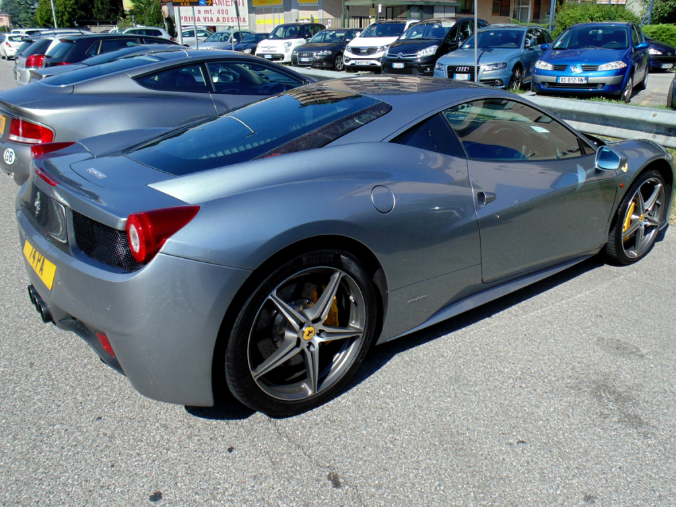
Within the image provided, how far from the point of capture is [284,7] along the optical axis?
1887 inches

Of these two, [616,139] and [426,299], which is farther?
[616,139]

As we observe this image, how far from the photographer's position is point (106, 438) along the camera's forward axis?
2481mm

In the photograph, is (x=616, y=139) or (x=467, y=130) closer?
(x=467, y=130)

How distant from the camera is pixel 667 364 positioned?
9.64ft

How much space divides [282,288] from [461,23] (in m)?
15.7

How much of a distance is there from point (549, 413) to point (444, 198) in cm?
111

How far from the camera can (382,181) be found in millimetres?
2647

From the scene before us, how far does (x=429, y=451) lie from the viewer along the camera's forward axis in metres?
2.36

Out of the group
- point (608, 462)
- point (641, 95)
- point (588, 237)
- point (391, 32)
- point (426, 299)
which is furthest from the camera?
point (391, 32)

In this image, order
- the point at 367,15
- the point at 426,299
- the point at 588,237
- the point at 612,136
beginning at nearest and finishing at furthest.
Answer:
the point at 426,299 → the point at 588,237 → the point at 612,136 → the point at 367,15

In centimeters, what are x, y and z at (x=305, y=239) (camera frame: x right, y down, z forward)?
(-13, -6, 238)

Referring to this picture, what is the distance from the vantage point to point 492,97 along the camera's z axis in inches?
132

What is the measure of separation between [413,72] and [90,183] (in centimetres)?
1404

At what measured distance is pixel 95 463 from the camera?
91.9 inches

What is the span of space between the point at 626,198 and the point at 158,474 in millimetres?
3383

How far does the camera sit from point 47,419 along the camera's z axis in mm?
2603

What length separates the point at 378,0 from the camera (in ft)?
126

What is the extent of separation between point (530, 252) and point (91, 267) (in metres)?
2.31

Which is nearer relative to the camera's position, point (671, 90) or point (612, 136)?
point (612, 136)

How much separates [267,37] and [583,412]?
922 inches

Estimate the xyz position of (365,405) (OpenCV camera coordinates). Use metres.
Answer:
(0.13, 0.70, 2.68)

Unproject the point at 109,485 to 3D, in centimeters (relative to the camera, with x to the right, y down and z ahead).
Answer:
(-86, 88, 222)
